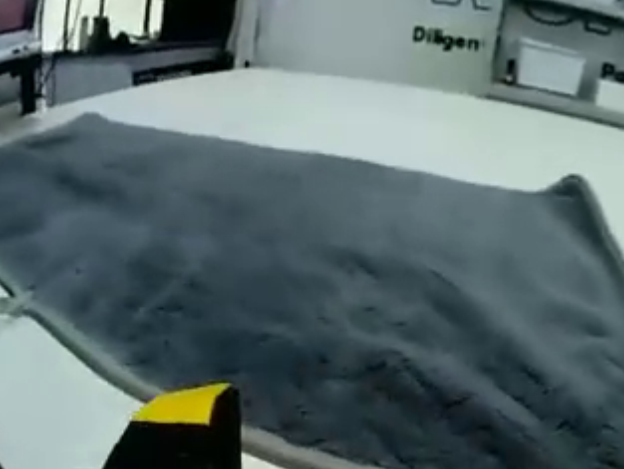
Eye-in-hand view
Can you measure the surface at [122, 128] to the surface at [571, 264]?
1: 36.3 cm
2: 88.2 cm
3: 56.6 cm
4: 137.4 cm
3
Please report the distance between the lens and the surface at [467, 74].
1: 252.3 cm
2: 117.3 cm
1
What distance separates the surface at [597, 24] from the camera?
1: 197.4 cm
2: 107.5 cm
1
